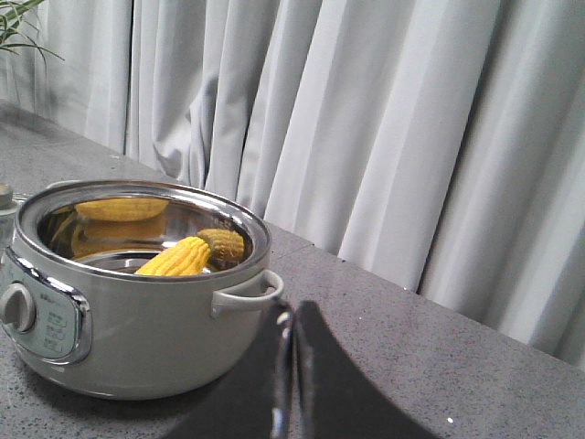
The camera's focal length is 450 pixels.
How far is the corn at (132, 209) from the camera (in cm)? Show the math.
True span ≈ 9.9 cm
Opposite edges: (75, 209), (164, 209)
Span in pixels = 164 - 75 = 89 px
Depth = focal length · true span / span in pixels = 450 · 9.9 / 89 = 50.1 cm
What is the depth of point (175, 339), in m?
0.374
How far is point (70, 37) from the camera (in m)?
1.146
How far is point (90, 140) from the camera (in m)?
1.171
